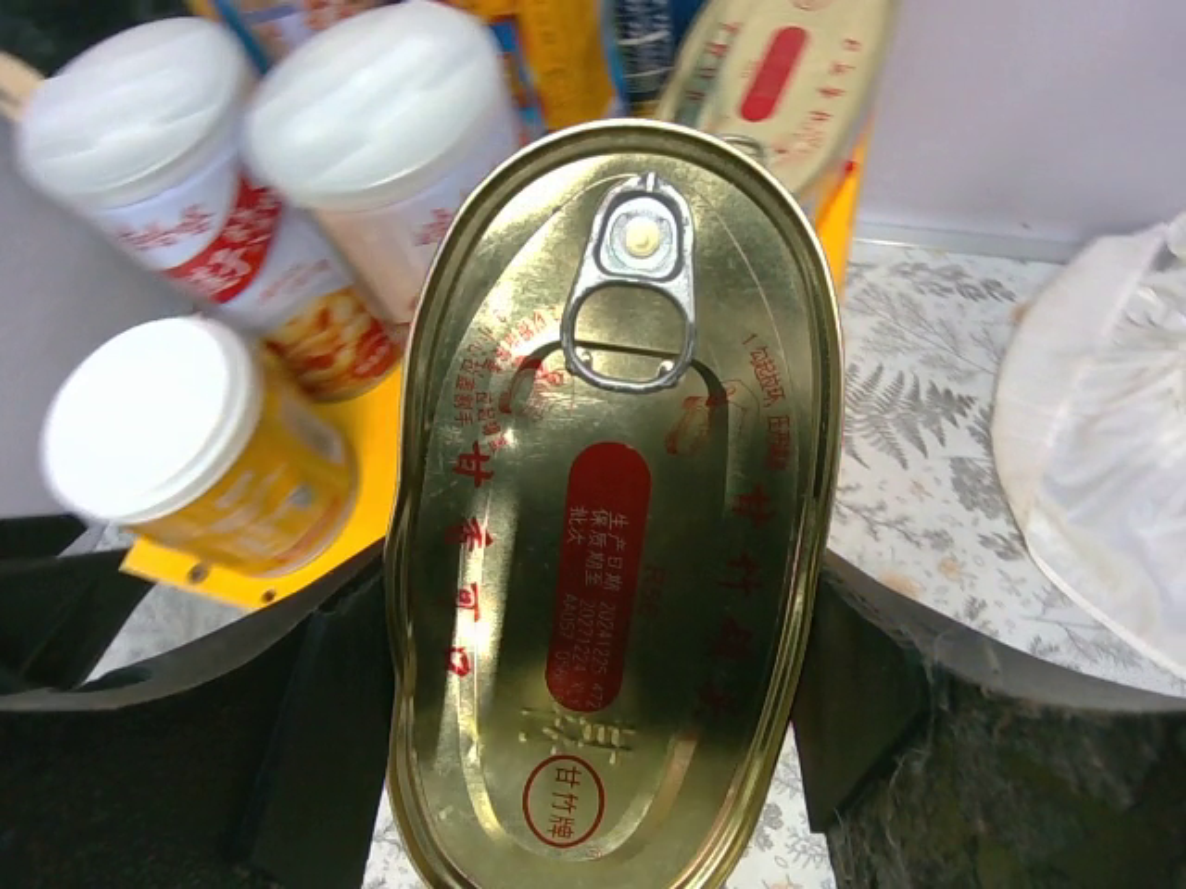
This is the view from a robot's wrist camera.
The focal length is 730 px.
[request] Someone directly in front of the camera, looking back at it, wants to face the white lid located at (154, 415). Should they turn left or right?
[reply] Right.
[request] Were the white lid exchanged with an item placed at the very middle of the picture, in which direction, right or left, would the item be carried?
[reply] Left.
